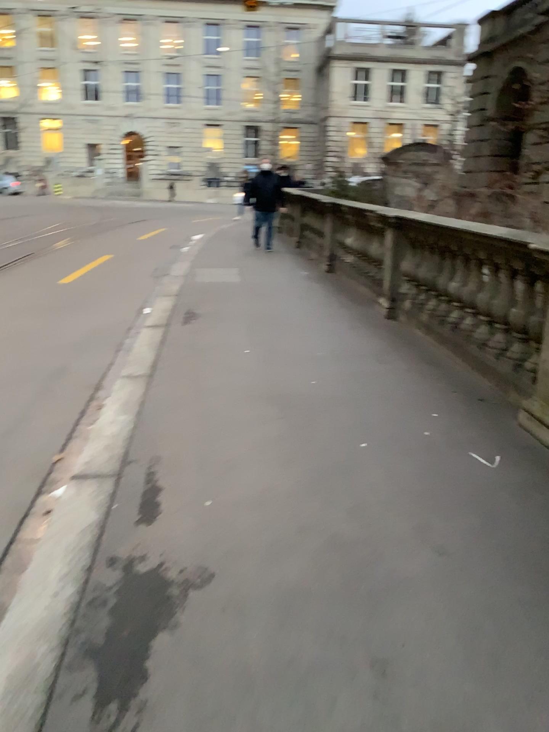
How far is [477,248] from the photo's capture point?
4391 millimetres

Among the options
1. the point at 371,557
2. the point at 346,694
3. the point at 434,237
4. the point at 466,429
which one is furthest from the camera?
the point at 434,237

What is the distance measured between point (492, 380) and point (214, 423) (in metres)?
1.94

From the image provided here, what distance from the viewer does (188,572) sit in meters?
2.29

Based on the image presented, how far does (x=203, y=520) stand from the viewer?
8.63 ft

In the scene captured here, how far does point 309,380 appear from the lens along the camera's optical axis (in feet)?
14.2

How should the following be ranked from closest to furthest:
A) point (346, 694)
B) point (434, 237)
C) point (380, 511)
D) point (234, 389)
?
point (346, 694) < point (380, 511) < point (234, 389) < point (434, 237)

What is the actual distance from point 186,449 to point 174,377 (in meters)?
1.16

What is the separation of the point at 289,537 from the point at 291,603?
40 centimetres

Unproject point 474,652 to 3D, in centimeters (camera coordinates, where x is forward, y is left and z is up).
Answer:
(190, -63, -92)

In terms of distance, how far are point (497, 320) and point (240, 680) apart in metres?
3.29

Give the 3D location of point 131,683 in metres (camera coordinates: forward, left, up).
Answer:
(1.78, 0.42, -0.96)

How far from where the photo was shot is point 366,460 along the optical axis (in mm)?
3164

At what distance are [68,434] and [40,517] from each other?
3.22 feet

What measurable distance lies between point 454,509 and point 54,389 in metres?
2.96

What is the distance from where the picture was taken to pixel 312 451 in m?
3.27

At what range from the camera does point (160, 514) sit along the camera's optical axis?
2.67m

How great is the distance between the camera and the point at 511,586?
2.19 meters

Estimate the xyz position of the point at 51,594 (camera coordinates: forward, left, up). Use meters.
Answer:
(2.18, 0.80, -0.85)

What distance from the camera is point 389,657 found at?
1.88m

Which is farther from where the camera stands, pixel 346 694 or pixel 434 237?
pixel 434 237

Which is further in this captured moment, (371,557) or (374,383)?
(374,383)
